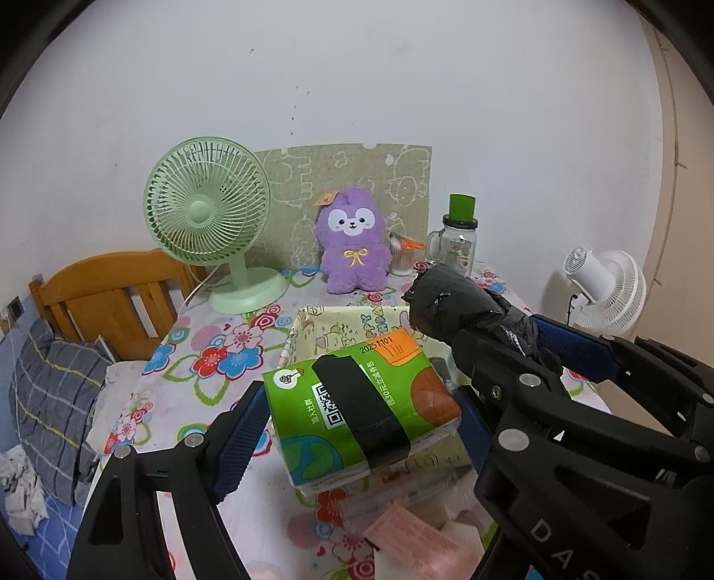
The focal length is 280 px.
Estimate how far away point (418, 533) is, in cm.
15.7
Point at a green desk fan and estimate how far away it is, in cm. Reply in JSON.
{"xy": [210, 219], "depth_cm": 34.3}
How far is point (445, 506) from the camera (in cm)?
18.8
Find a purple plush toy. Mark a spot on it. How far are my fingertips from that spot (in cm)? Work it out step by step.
Where the fingertips would meet: pixel (359, 383), depth: about 13.1 cm
Purple plush toy: pixel (353, 246), depth: about 50.0 cm
Forward = object depth - fingertip depth = 50.0 - 13.1 = 36.9 cm
Right of the fingertips: about -1.2 cm
Down from the fingertips: about -15.6 cm
Total distance = sqrt(forward^2 + right^2 + down^2) = sqrt(36.9^2 + (-1.2)^2 + (-15.6)^2) = 40.1 cm
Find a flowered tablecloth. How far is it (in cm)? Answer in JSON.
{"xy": [214, 357], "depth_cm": 38.1}
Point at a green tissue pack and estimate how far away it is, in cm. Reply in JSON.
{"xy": [362, 408], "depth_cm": 10.0}
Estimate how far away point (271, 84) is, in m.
0.404
